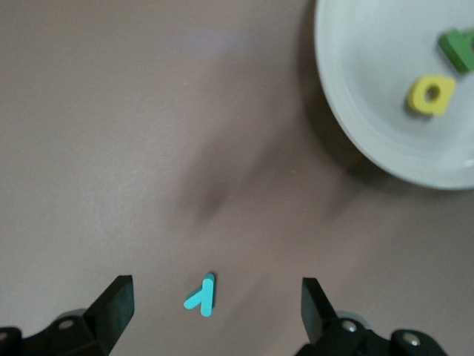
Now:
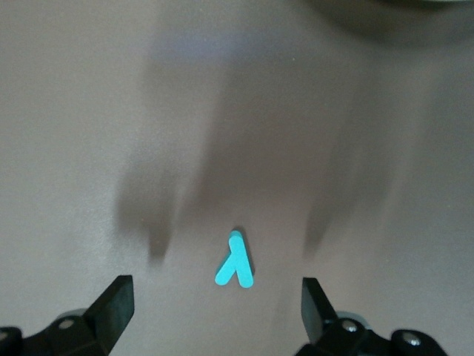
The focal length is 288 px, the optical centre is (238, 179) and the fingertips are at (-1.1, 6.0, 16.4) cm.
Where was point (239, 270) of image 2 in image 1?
[203, 302]
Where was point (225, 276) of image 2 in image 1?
[192, 303]
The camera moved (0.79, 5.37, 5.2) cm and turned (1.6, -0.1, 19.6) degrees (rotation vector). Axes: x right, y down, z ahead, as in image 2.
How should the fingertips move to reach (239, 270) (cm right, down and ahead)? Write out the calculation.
Same point in image 1: (203, 302)
Lens distortion: small
Corrected for the turn = (203, 302) rotated by (-1.6, 0.1, -19.6) degrees = (248, 316)
Parallax in y = 316 - 270 = 46 px
Pixels from centre = 316 - 179 = 137 px
Depth = (focal length * move down - pixels from centre * move ahead) / parallax = (288 * 5.37 - 137 * 5.2) / 46 = (1546.56 - 712.4) / 46 = 834.16 / 46 = 18.1 cm
Right of the camera = (x - centre x) * depth / focal length = (239 - 238) * 18.1 / 288 = 0.1 cm
Down from the camera = (y - centre y) * depth / focal length = (270 - 179) * 18.1 / 288 = 5.7 cm
From the fingertips = (right, down, depth) - fingertips = (0.1, 5.7, 18.1) - (-1.1, 6.0, 16.4) = (1.2, -0.3, 1.7) cm
If I closed now, would that point be between the fingertips? no
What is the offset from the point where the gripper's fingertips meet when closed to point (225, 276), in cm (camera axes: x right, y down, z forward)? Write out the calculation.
Same point in image 1: (192, 303)
Lens distortion: small
Corrected for the turn = (192, 303) rotated by (-1.6, 0.1, -19.6) degrees = (238, 321)
Parallax in y = 321 - 276 = 45 px
Pixels from centre = 321 - 179 = 142 px
Depth = (focal length * move down - pixels from centre * move ahead) / parallax = (288 * 5.37 - 142 * 5.2) / 45 = (1546.56 - 738.4) / 45 = 808.16 / 45 = 18.0 cm
Right of the camera = (x - centre x) * depth / focal length = (225 - 238) * 18.0 / 288 = -0.8 cm
Down from the camera = (y - centre y) * depth / focal length = (276 - 179) * 18.0 / 288 = 6.1 cm
From the fingertips = (right, down, depth) - fingertips = (-0.8, 6.1, 18.0) - (-1.1, 6.0, 16.4) = (0.3, 0.1, 1.6) cm
If I closed now, would that point be between the fingertips? no
